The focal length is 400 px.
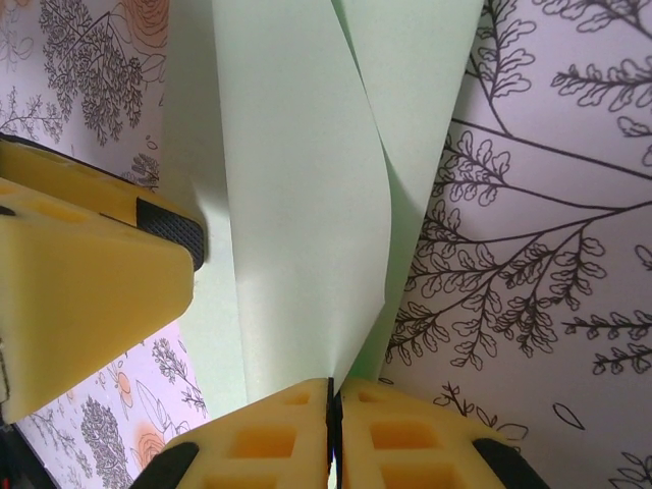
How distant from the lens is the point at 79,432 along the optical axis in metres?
0.238

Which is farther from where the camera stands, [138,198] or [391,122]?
[138,198]

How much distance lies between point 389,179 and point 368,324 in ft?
0.105

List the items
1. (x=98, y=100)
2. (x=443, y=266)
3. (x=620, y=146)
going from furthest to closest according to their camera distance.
(x=98, y=100)
(x=443, y=266)
(x=620, y=146)

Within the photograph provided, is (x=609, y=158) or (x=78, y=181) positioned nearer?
(x=609, y=158)

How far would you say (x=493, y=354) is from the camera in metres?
0.077

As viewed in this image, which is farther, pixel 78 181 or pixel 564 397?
pixel 78 181

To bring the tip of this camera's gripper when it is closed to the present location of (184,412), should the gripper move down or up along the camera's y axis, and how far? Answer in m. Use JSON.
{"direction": "down", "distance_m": 0.030}

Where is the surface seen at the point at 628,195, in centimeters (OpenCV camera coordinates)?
(4.6, -0.8, 6.0)

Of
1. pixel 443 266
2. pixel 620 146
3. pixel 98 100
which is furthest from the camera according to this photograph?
pixel 98 100

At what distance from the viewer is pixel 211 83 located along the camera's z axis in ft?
0.363

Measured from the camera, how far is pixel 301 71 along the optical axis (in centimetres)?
8.7

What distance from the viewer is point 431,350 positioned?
0.281ft

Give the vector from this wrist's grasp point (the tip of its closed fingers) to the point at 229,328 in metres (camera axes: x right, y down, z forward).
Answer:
(-0.032, -0.009, 0.031)

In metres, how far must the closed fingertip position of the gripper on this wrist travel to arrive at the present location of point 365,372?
0.009

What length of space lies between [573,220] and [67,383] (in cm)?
9.2

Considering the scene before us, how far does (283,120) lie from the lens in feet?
0.301

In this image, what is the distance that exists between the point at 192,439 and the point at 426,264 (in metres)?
0.054

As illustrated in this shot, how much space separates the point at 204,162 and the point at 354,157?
5.6cm

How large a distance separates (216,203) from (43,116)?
132mm

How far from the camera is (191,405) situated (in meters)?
0.151

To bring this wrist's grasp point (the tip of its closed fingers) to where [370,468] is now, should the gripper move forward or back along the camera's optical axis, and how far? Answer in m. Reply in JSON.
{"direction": "back", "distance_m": 0.037}

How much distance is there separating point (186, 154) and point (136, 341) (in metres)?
0.065

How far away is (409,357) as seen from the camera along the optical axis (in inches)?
3.51

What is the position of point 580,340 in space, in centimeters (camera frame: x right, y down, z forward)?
(4.3, 1.7, 6.8)

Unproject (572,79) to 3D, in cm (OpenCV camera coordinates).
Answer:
(3.8, -2.6, 6.2)

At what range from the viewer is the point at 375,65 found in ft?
0.253
